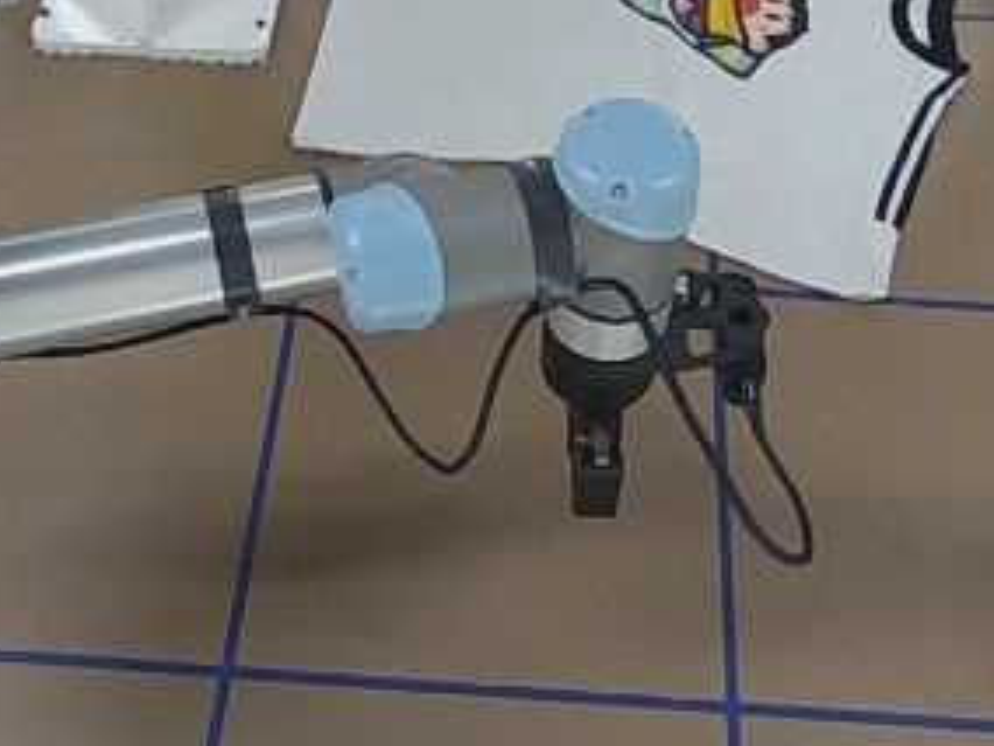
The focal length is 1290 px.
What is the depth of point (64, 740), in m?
0.99
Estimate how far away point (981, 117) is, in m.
1.37
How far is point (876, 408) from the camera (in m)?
1.17
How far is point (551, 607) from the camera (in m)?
1.05
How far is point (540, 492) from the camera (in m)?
1.11
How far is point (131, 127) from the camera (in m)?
1.35
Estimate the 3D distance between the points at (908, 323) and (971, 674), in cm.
33.7
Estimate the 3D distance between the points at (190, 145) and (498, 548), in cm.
55.1
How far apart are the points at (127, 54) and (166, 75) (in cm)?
5.2
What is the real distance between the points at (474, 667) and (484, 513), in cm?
13.3
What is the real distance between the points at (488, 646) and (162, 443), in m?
0.34
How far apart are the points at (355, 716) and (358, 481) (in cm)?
20.1
